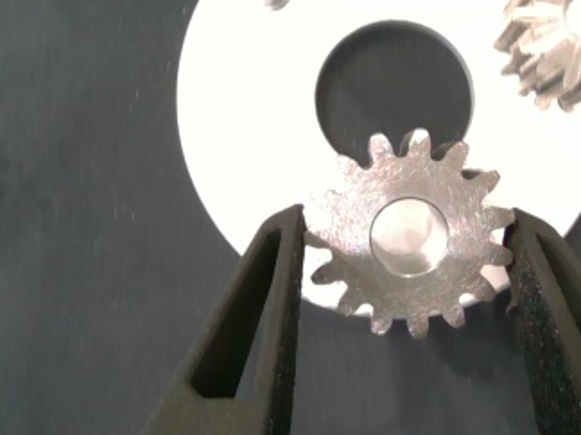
> Give me the depth of the white disc @ (230,120).
a: 6 cm
b: 3 cm
c: 10 cm
d: 19 cm
d
> Give me the depth of the silvery planetary gear @ (406,237).
a: 20 cm
b: 11 cm
b
> Give me the depth of the spot at pixel (481,287).
a: 11 cm
b: 21 cm
a
> Give me the depth of the spot at pixel (216,389).
a: 8 cm
b: 12 cm
c: 6 cm
a
> Give me the depth of the spot at pixel (556,206).
a: 18 cm
b: 26 cm
a
> Give me the depth of the spot at pixel (549,183).
a: 33 cm
b: 60 cm
c: 18 cm
d: 10 cm
c
> What depth does the camera see the spot at pixel (384,206) at?
a: 11 cm
b: 19 cm
a
